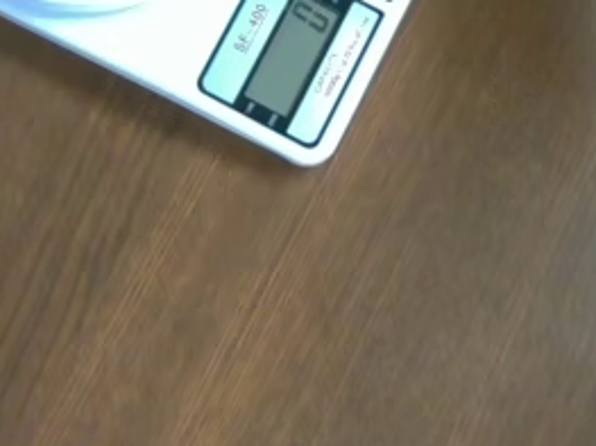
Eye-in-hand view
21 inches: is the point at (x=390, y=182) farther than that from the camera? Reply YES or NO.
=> NO
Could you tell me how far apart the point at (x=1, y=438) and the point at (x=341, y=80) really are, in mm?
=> 205
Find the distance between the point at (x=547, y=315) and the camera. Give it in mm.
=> 312
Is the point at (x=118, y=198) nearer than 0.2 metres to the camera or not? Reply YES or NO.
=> NO
